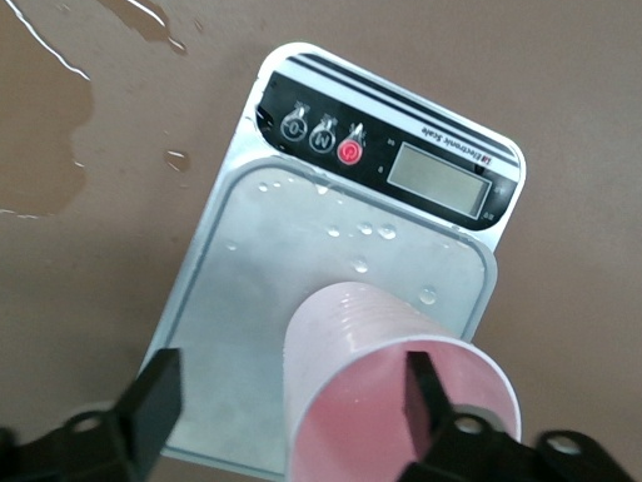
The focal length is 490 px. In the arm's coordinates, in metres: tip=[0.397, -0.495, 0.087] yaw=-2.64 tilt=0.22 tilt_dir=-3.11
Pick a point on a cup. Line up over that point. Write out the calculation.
Cup: at (352, 332)
Spot straight below the gripper: (293, 370)
Gap right in the picture ~ 0.021 m
Gap up in the picture ~ 0.010 m
Picture right, in the arm's axes = (cos(yaw), sin(yaw)) = (cos(-2.64), sin(-2.64)) = (-0.877, -0.481)
Picture up, in the arm's axes = (-sin(yaw), cos(yaw)) = (0.481, -0.877)
Move = gap right * picture right + gap up * picture up = 0.021 * (-0.877, -0.481) + 0.010 * (0.481, -0.877) = (-0.014, -0.019) m
Target = tip + move = (0.397, -0.495) + (-0.014, -0.019) = (0.383, -0.514) m
Distance to move = sqrt((-0.014)**2 + (-0.019)**2) = 0.024 m
Lined up to begin with (within 0.02 m)? 0.024 >= 0.02, so no
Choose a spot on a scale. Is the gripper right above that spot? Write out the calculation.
Scale: at (349, 180)
Spot straight below the gripper: (293, 370)
Gap right in the picture ~ 0.039 m
Gap up in the picture ~ 0.050 m
Picture right, in the arm's axes = (cos(yaw), sin(yaw)) = (cos(-2.64), sin(-2.64)) = (-0.877, -0.481)
Picture up, in the arm's axes = (-sin(yaw), cos(yaw)) = (0.481, -0.877)
Move = gap right * picture right + gap up * picture up = 0.039 * (-0.877, -0.481) + 0.050 * (0.481, -0.877) = (-0.010, -0.063) m
Target = tip + move = (0.397, -0.495) + (-0.010, -0.063) = (0.387, -0.558) m
Distance to move = sqrt((-0.010)**2 + (-0.063)**2) = 0.064 m
Lined up (within 0.02 m)? 0.064 >= 0.02, so no
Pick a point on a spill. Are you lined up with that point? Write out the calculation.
Spill: at (21, 97)
Spot straight below the gripper: (293, 370)
Gap right in the picture ~ -0.109 m
Gap up in the picture ~ 0.094 m
Picture right, in the arm's axes = (cos(yaw), sin(yaw)) = (cos(-2.64), sin(-2.64)) = (-0.877, -0.481)
Picture up, in the arm's axes = (-sin(yaw), cos(yaw)) = (0.481, -0.877)
Move = gap right * picture right + gap up * picture up = -0.109 * (-0.877, -0.481) + 0.094 * (0.481, -0.877) = (0.141, -0.030) m
Target = tip + move = (0.397, -0.495) + (0.141, -0.030) = (0.538, -0.525) m
Distance to move = sqrt(0.141**2 + (-0.030)**2) = 0.144 m
Lined up (within 0.02 m)? 0.144 >= 0.02, so no
